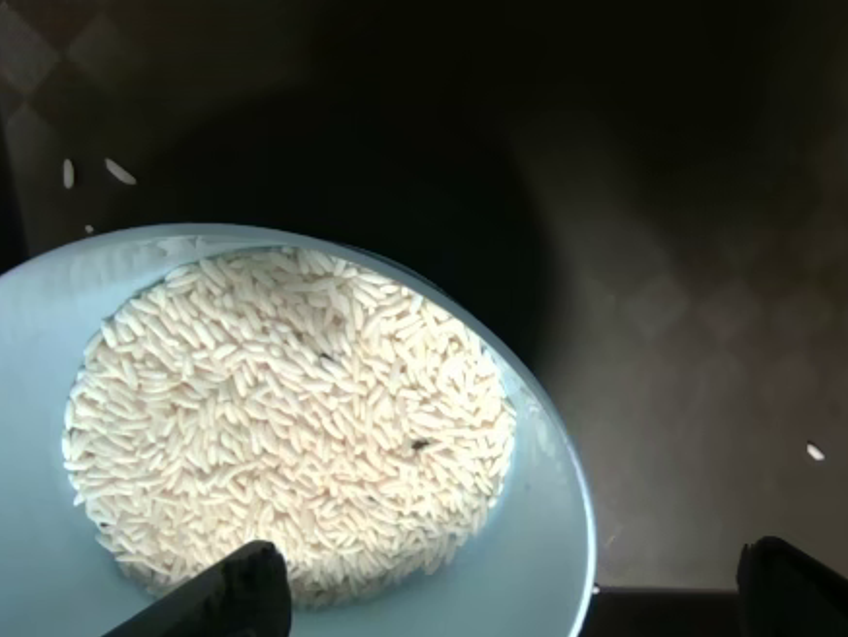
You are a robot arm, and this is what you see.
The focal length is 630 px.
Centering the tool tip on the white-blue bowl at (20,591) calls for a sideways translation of 0.096 m to the left.
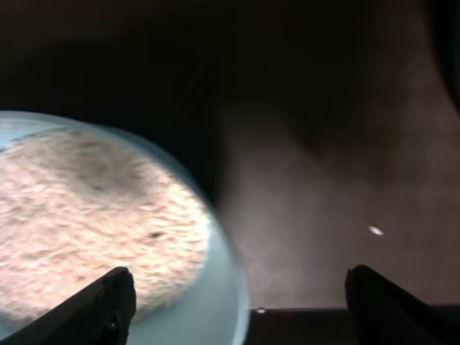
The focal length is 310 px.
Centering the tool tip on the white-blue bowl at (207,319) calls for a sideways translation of 0.011 m to the left.
